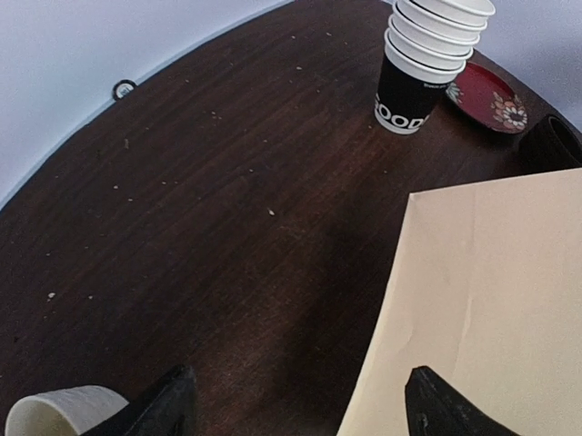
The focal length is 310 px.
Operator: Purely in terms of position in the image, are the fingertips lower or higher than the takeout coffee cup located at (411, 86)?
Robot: lower
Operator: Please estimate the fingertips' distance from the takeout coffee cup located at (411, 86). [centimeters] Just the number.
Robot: 28.1
